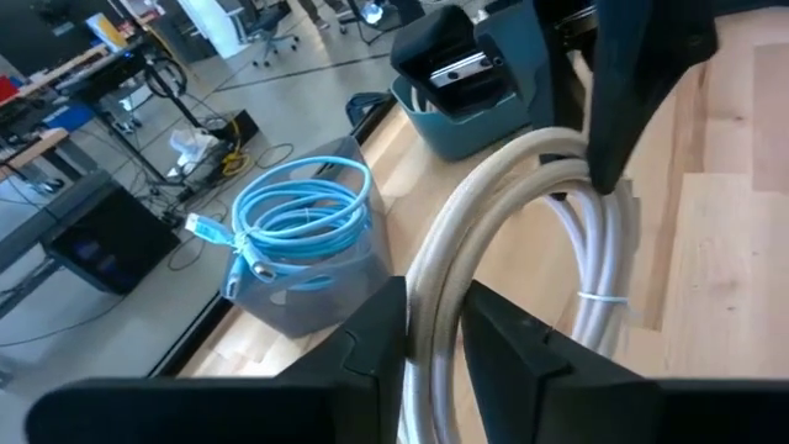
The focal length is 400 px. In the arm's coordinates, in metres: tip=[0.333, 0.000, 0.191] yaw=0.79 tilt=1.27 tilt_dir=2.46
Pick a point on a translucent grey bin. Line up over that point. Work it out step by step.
Translucent grey bin: pixel (300, 312)
Going straight down, the gripper lands at: (434, 295)
Error right in the picture: about -0.153 m
Error up in the picture: about 0.154 m, ignoring height (the point only appears below the landing spot because of the viewpoint)
Picture right, in the arm's axes = (cos(yaw), sin(yaw)) = (cos(0.79), sin(0.79)) = (0.704, 0.710)
Picture up, in the arm's axes = (-sin(yaw), cos(yaw)) = (-0.710, 0.704)
Move = error right * picture right + error up * picture up = -0.153 * (0.704, 0.710) + 0.154 * (-0.710, 0.704) = (-0.217, 0.000) m
Target = tip + move = (0.333, 0.000) + (-0.217, 0.000) = (0.116, 0.000) m
Distance to move = sqrt((-0.217)^2 + 0.000^2) = 0.217 m
Lined up before the move (within 0.02 m)? 0.217 >= 0.02, so no
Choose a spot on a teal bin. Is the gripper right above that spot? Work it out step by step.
Teal bin: pixel (456, 137)
Going straight down, the gripper lands at: (434, 295)
Error right in the picture: about 0.016 m
Error up in the picture: about 0.338 m
Picture right, in the arm's axes = (cos(yaw), sin(yaw)) = (cos(0.79), sin(0.79)) = (0.704, 0.710)
Picture up, in the arm's axes = (-sin(yaw), cos(yaw)) = (-0.710, 0.704)
Move = error right * picture right + error up * picture up = 0.016 * (0.704, 0.710) + 0.338 * (-0.710, 0.704) = (-0.229, 0.249) m
Target = tip + move = (0.333, 0.000) + (-0.229, 0.249) = (0.104, 0.249) m
Distance to move = sqrt((-0.229)^2 + 0.249^2) = 0.338 m
Lined up (within 0.02 m)? 0.338 >= 0.02, so no
